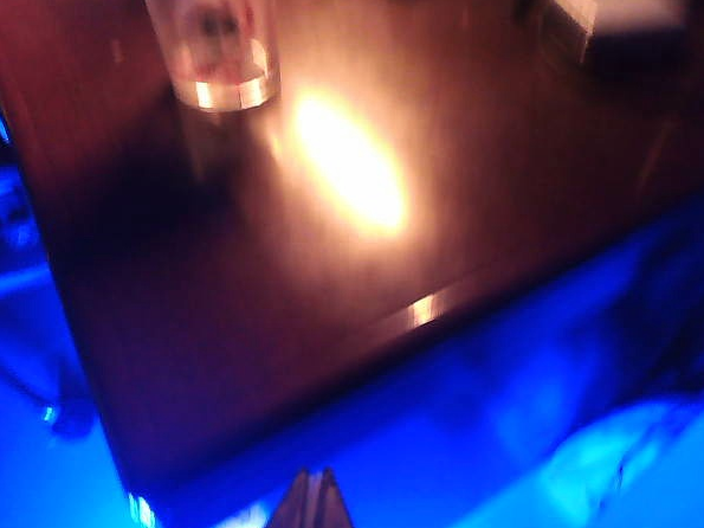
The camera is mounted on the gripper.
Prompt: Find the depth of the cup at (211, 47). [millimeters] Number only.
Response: 330

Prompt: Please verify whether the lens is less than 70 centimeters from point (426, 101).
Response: Yes

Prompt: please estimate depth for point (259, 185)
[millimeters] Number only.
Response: 300

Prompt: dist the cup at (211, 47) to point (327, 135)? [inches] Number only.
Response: 3.4

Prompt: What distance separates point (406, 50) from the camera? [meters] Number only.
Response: 0.415

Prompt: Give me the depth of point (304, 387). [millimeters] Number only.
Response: 208

